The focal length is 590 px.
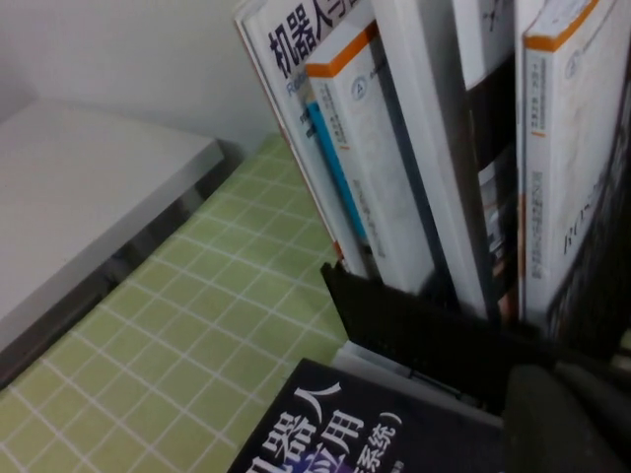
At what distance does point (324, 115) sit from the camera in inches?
12.49

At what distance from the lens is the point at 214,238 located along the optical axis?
69.3cm

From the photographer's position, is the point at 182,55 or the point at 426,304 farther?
the point at 182,55

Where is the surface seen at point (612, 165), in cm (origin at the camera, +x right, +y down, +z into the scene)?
(19.0, -4.9, 37.5)

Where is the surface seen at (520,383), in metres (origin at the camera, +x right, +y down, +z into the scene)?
(0.038, 0.025, 0.106)

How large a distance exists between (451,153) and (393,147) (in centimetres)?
3.3

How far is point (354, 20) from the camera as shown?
315 mm

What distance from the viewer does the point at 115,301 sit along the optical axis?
0.668 m

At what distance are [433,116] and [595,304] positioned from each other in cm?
16.7

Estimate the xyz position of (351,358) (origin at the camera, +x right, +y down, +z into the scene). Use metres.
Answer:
(0.034, 0.090, 0.466)

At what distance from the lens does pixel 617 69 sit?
334 mm

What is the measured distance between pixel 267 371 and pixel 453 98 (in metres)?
0.308

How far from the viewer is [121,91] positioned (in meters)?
0.936

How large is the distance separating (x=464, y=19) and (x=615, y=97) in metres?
0.143

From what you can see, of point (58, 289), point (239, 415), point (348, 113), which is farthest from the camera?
point (58, 289)

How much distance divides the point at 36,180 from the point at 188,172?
0.882 feet

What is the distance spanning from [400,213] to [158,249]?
16.48 inches

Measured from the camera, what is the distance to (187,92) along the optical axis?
2.713 ft

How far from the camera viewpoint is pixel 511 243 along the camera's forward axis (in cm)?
37.1

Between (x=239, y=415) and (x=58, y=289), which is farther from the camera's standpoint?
(x=58, y=289)

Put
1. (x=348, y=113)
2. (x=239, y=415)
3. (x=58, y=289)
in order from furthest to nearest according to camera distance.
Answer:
1. (x=58, y=289)
2. (x=239, y=415)
3. (x=348, y=113)

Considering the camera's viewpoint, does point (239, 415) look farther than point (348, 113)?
Yes

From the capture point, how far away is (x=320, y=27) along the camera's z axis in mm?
344
